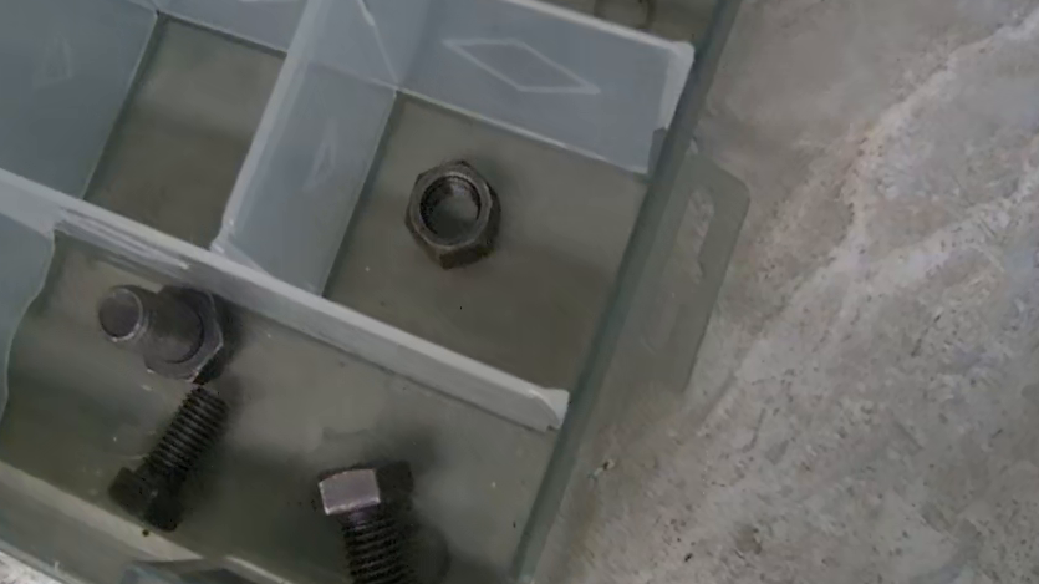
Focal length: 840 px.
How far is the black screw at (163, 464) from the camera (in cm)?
18.9
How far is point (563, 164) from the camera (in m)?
0.21
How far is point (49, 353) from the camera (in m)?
0.22
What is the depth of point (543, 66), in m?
0.18
